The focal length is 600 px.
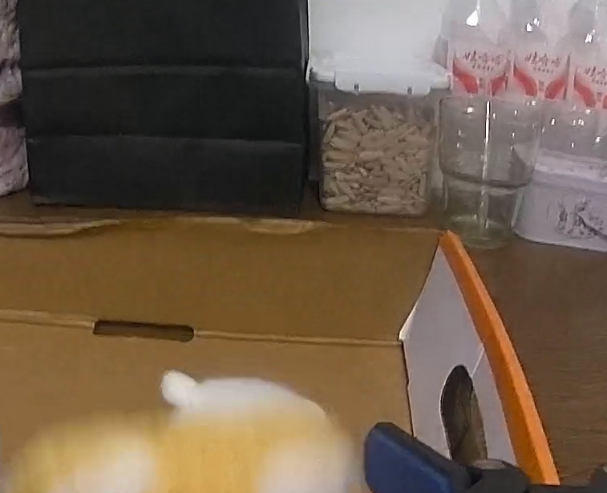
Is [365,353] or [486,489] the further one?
[365,353]

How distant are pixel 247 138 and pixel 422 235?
23.3cm

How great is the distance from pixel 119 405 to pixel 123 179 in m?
0.287

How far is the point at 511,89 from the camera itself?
0.522 m

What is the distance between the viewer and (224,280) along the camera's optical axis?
32.0cm

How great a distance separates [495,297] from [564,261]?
0.108 meters

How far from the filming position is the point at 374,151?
50.1 cm

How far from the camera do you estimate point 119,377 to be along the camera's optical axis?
0.294m

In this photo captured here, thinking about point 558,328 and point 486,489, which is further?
point 558,328

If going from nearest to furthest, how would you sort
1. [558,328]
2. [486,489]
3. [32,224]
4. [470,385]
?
[486,489], [470,385], [32,224], [558,328]

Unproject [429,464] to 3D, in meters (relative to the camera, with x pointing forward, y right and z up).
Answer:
(0.108, 0.025, -0.041)

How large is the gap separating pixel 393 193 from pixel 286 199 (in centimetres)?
9.3

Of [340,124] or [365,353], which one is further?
[340,124]

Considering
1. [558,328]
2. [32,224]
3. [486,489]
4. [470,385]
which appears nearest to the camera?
[486,489]

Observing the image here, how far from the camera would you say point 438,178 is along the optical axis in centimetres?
51.8

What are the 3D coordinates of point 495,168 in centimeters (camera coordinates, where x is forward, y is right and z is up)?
(48.2, 16.3, 6.6)

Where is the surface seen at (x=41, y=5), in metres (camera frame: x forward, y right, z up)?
(0.462, -0.222, 0.220)

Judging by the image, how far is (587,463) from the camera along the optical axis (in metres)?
0.253

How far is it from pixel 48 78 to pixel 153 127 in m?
0.109

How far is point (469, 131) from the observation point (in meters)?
0.488

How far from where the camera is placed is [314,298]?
0.323 metres

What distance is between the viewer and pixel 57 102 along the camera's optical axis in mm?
495

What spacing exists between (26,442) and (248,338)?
0.449 feet
